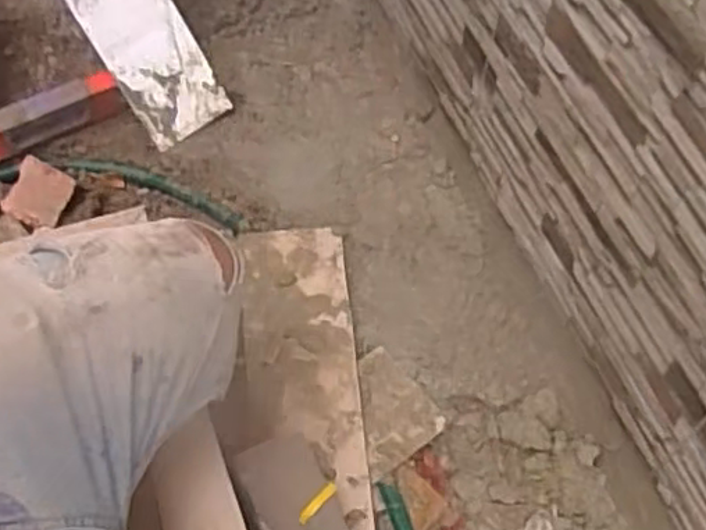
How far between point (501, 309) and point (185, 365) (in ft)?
1.375

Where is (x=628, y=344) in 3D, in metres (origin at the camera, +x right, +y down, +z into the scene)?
(0.233, 0.070, 0.719)

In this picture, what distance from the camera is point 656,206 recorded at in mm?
638

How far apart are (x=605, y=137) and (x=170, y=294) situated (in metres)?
0.357

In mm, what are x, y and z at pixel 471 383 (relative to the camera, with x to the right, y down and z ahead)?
(127, 130, 900)

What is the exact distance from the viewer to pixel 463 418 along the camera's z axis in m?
0.888

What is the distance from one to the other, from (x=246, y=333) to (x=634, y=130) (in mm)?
459

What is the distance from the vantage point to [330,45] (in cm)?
116.5

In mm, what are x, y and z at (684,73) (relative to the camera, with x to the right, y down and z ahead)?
(215, -121, 579)

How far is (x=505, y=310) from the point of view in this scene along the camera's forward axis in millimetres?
931

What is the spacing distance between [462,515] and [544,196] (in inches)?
12.60

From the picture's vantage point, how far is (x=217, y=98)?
108.6 cm

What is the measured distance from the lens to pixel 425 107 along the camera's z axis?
1.060 meters

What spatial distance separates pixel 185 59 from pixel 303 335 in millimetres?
395

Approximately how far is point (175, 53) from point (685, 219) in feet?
2.229

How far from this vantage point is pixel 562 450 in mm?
833

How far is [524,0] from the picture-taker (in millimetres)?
750

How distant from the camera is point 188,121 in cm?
108.8
